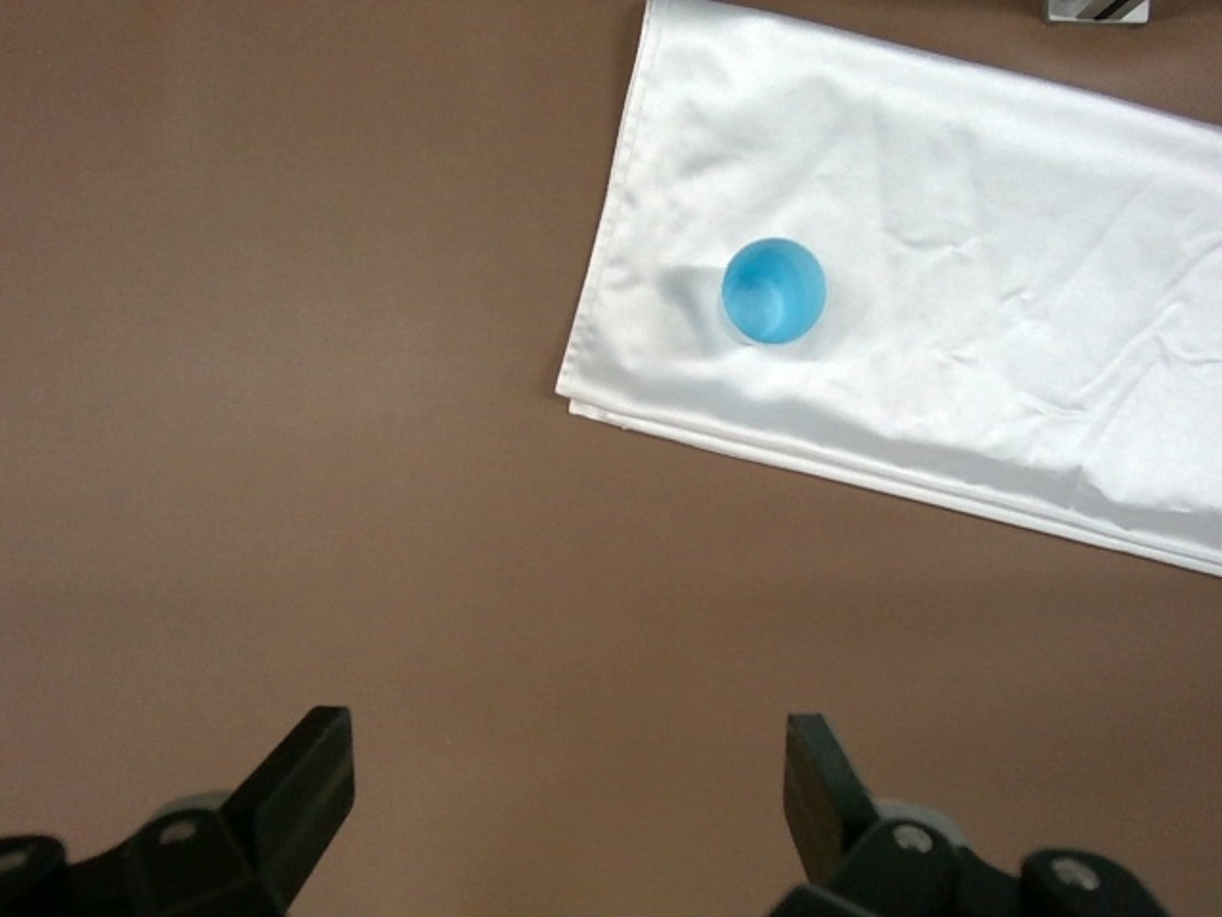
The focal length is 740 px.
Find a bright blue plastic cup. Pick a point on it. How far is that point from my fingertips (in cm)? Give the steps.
Where the fingertips would meet: at (570, 746), depth ≈ 16.4 cm
Bright blue plastic cup: at (774, 285), depth ≈ 56.4 cm
Forward = object depth − fingertip depth = 56.4 − 16.4 = 40.0 cm
Right of the fingertips ≈ 13.0 cm
Down from the fingertips ≈ -20.0 cm
Straight-line distance = √(forward² + right² + down²) = √(40.0² + 13.0² + (-20.0)²) = 46.6 cm
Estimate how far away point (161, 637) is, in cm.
61.3
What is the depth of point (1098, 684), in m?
0.62
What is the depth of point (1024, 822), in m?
0.63
